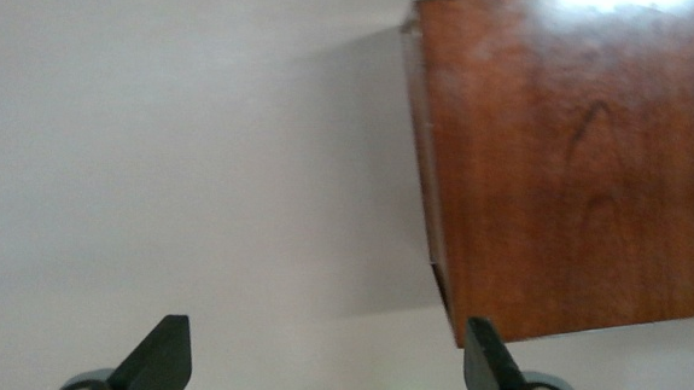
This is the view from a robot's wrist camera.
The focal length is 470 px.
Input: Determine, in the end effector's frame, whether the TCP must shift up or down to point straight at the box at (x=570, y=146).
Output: The gripper should go up.
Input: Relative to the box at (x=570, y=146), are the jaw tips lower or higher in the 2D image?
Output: The jaw tips are lower in the 2D image.
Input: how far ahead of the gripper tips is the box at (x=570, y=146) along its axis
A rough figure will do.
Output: Estimated 28 centimeters.
